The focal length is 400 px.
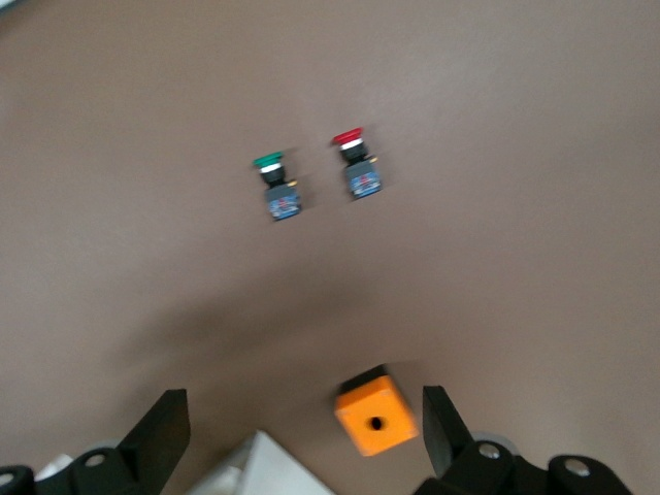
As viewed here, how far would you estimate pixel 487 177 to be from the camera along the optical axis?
19.13 inches

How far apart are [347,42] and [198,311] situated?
0.399 m

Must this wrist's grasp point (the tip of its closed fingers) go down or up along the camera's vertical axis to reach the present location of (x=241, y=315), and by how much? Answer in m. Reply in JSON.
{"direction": "down", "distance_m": 0.032}

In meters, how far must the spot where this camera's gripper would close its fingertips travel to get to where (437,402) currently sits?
0.055

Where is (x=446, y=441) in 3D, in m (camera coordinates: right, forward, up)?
(0.033, 0.117, -0.057)

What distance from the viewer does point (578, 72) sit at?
450mm

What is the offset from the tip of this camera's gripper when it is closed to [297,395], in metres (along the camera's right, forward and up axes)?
(-0.040, 0.414, -0.153)

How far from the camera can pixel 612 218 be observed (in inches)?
19.09

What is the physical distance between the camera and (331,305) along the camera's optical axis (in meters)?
0.542

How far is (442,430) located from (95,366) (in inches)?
24.61

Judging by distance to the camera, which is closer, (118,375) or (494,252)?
(494,252)

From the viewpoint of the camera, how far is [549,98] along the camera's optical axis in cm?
45.9

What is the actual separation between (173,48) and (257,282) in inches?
12.07

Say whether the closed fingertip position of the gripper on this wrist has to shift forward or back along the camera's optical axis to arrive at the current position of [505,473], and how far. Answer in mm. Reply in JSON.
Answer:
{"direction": "back", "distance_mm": 68}

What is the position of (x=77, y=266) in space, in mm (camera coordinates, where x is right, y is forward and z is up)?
(-358, 556, -25)

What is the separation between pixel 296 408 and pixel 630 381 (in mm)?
461

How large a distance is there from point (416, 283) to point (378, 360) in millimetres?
123

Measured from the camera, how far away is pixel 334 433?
0.589 meters

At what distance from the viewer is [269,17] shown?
46.0 cm

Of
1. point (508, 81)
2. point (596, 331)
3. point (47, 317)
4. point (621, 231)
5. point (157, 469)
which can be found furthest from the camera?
point (47, 317)

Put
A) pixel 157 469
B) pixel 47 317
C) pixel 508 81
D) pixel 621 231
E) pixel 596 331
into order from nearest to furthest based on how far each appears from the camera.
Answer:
pixel 157 469 < pixel 508 81 < pixel 621 231 < pixel 596 331 < pixel 47 317

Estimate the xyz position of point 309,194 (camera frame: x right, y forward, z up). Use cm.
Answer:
(-2.9, 50.8, 6.9)

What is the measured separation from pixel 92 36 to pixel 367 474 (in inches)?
27.73

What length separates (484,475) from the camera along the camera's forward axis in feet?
0.311

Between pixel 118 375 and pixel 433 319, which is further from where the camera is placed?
pixel 118 375

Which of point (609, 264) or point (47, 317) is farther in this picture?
point (47, 317)

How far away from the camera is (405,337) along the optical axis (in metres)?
0.544
